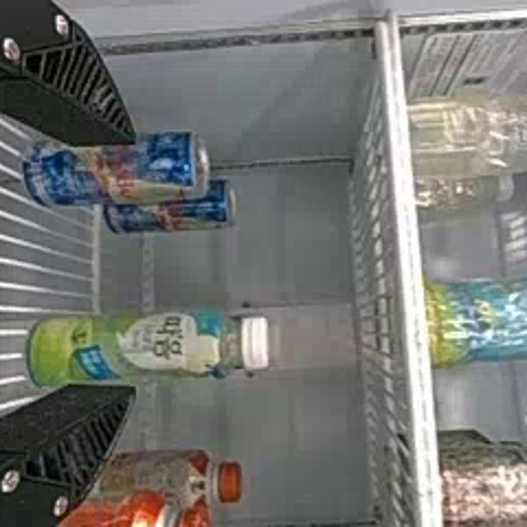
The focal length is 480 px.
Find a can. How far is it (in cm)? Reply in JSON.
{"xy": [207, 214], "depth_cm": 49.6}
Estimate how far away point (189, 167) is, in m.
0.360
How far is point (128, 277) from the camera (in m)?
0.642
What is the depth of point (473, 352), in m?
0.337
